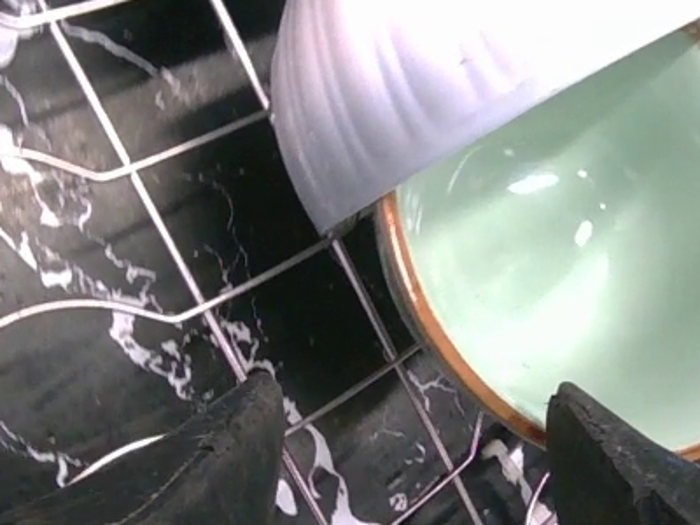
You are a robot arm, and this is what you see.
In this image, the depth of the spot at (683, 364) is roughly eighteen centimetres.
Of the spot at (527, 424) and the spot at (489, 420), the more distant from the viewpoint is the spot at (489, 420).
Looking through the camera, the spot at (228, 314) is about twenty-four centimetres away.
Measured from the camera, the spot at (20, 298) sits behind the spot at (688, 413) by five centimetres.
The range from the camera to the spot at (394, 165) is fourteen centimetres.
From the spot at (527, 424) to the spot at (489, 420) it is fourteen centimetres.
